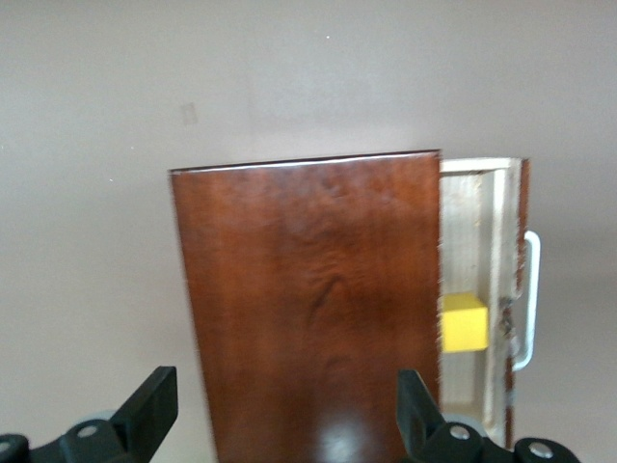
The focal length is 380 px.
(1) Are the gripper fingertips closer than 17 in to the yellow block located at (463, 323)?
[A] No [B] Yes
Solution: [B] Yes
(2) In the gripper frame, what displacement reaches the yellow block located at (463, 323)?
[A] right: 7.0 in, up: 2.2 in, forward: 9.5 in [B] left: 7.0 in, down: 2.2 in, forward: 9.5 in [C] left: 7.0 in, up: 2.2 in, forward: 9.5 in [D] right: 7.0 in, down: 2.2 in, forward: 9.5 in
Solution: [D] right: 7.0 in, down: 2.2 in, forward: 9.5 in
